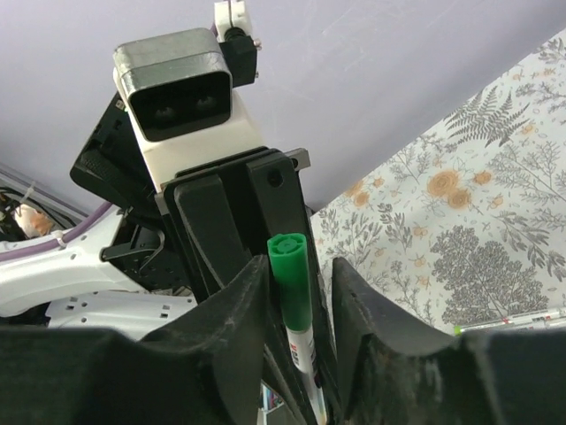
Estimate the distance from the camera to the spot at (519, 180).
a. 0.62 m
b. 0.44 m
b. 0.44 m
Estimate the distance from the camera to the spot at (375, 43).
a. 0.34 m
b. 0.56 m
b. 0.56 m
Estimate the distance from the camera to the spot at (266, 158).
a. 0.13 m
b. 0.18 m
b. 0.18 m
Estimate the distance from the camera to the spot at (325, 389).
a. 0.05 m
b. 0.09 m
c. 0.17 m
c. 0.17 m
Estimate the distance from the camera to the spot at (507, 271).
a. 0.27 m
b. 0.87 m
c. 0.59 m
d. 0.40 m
d. 0.40 m
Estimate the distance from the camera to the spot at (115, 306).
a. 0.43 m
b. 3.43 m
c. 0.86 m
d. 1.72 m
a. 0.43 m
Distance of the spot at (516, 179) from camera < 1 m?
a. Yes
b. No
a. Yes
